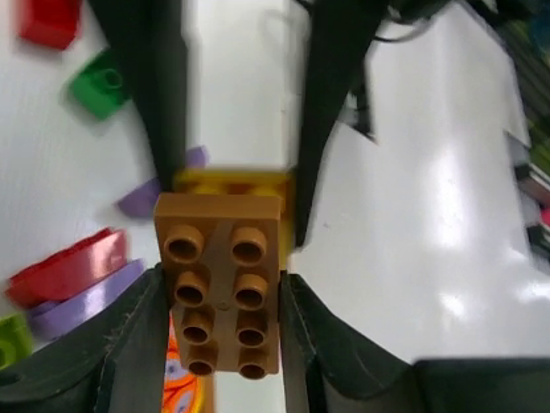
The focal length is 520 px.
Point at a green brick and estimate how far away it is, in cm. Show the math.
Location: (98, 89)
Edges: (84, 67), (122, 104)
Apparent size = sqrt((122 - 84)^2 + (104 - 67)^2) = 53 px
Physical size: about 3.1 cm
Distance = focal length * physical size / apparent size = 520 * 3.1 / 53 = 30.4 cm
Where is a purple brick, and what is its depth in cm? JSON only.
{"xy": [56, 321], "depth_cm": 25.1}
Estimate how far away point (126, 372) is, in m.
0.091
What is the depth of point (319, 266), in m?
0.433
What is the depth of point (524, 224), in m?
0.790
